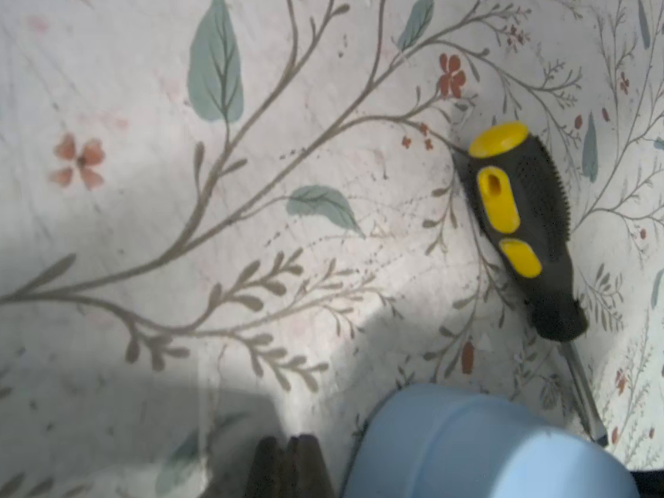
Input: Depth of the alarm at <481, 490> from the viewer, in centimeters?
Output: about 9.0 cm
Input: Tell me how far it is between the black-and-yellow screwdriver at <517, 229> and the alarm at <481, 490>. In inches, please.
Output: about 3.0 in
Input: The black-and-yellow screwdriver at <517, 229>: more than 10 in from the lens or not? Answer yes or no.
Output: no
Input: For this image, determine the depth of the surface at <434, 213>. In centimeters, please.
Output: about 13.6 cm
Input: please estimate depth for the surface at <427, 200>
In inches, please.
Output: about 5.3 in
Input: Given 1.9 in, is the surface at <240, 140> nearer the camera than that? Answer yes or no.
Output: no
